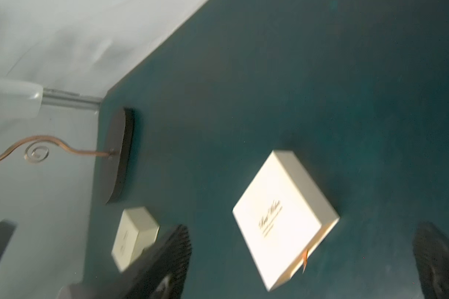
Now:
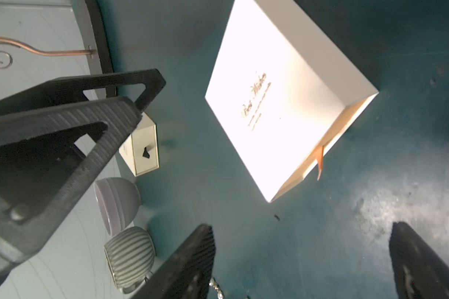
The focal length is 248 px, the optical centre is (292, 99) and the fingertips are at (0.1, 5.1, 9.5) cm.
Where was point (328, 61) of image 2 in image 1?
[314, 198]
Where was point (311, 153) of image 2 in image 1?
[300, 254]
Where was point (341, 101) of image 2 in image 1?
[320, 223]
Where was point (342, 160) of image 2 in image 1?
[318, 262]
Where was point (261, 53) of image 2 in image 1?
[278, 190]
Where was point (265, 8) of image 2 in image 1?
[283, 165]
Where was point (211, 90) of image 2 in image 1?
[239, 205]
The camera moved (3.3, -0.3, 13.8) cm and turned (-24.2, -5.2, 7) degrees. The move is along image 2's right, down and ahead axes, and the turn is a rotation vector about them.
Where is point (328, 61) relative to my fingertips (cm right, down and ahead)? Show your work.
Same point in image 1: (314, 198)
Lens distortion: small, but non-square pixels can throw off triangulation
Depth by eye ≈ 13.2 cm
Right of the camera = (x − centre x) × depth / focal length = (328 − 292) × 13.2 / 248 = 1.9 cm
Down from the camera = (y − centre y) × depth / focal length = (61 − 99) × 13.2 / 248 = -2.0 cm
Offset = (right, down, depth) − fingertips = (1.9, -2.0, 13.2) − (0.1, 5.1, 9.5) = (1.8, -7.1, 3.7) cm
Is that point where the fingertips would close? no
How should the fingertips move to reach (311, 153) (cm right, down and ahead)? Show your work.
Same point in image 1: (300, 254)
Lens distortion: small, but non-square pixels can throw off triangulation
Depth by eye ≈ 13.6 cm
Right of the camera ≈ 1.0 cm
Down from the camera ≈ 2.7 cm
Offset = (right, down, depth) − fingertips = (1.0, 2.7, 13.6) − (0.1, 5.1, 9.5) = (0.9, -2.4, 4.1) cm
Is that point where the fingertips would close? no
